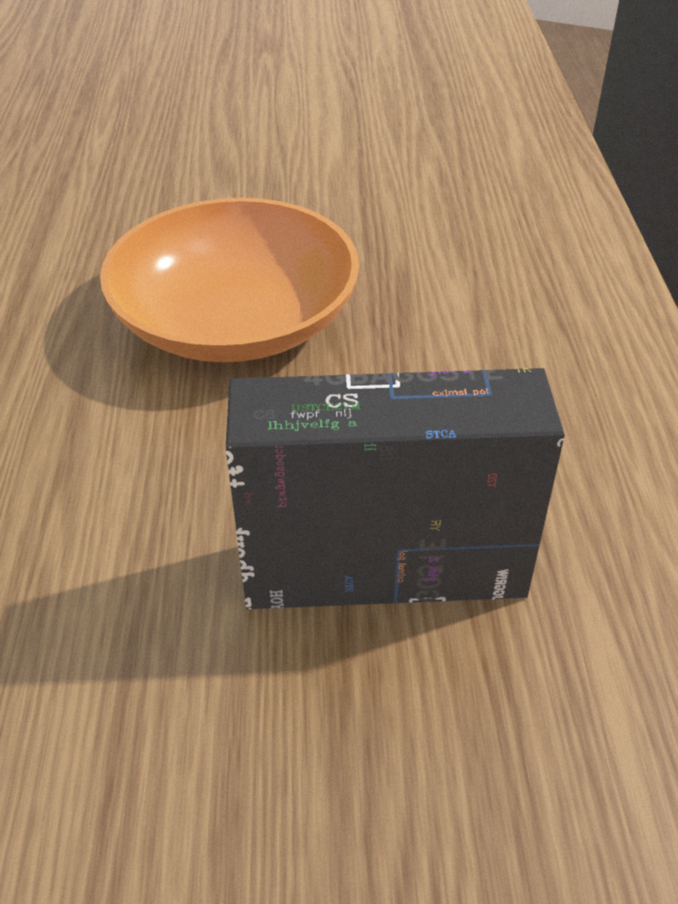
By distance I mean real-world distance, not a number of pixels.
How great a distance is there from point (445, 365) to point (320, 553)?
0.132 metres

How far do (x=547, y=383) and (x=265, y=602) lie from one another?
0.363 ft

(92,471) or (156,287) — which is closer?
(92,471)

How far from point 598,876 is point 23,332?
0.303 m

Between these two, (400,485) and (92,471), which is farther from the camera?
(92,471)

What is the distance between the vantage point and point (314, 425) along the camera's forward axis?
253 mm

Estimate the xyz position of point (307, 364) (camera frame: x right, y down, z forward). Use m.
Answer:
(-0.013, -0.036, 0.386)

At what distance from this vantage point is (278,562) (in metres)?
0.284

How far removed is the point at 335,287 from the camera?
40.1 centimetres

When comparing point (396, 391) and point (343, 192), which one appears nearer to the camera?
point (396, 391)

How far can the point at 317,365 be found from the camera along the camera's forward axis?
0.386 meters

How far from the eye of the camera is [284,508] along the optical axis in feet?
0.874

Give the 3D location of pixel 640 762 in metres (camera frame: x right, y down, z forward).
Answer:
(0.084, 0.087, 0.264)

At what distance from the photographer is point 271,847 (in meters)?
0.247

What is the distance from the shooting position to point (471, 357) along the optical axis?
38.9 cm

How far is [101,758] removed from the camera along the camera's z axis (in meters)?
0.265

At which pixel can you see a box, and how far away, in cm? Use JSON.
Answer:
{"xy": [390, 485], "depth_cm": 26.2}

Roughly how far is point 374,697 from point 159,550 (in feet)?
0.297
